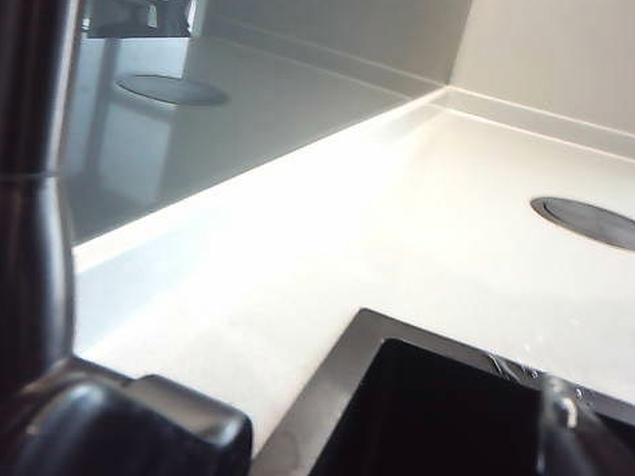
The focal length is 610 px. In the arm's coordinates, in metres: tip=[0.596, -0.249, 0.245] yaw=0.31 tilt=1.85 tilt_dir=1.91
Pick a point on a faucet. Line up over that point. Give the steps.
Faucet: at (11, 99)
Where the gripper would land: below the picture
Offset right in the picture: about -0.079 m
Offset up in the picture: about 0.058 m
Picture right, in the arm's axes = (cos(yaw), sin(yaw)) = (cos(0.31), sin(0.31)) = (0.952, 0.305)
Picture up, in the arm's axes = (-sin(yaw), cos(yaw)) = (-0.305, 0.952)
Move = offset right * picture right + offset up * picture up = -0.079 * (0.952, 0.305) + 0.058 * (-0.305, 0.952) = (-0.093, 0.031) m
New position = tip + move = (0.596, -0.249) + (-0.093, 0.031) = (0.503, -0.218) m
Distance to move = sqrt((-0.093)^2 + 0.031^2) = 0.098 m
Lined up to begin with (within 0.02 m)? 0.098 >= 0.02, so no
